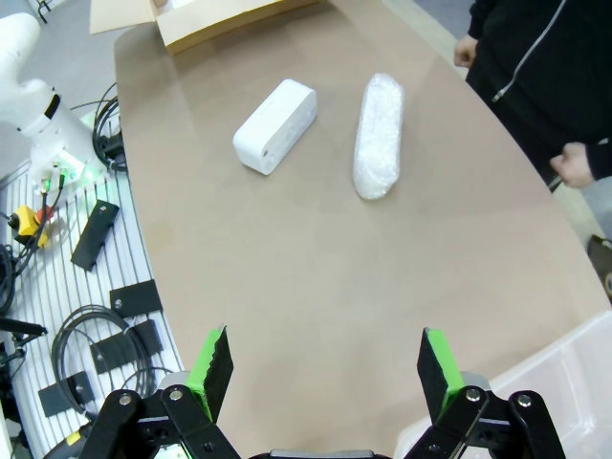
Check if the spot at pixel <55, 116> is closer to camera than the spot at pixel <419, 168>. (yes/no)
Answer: No.
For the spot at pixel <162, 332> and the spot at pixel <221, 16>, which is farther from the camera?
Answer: spot at pixel <162, 332>
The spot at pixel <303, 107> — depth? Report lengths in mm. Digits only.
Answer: 466
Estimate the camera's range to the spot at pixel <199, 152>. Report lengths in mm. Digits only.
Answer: 518
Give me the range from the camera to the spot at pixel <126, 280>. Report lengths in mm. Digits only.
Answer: 603
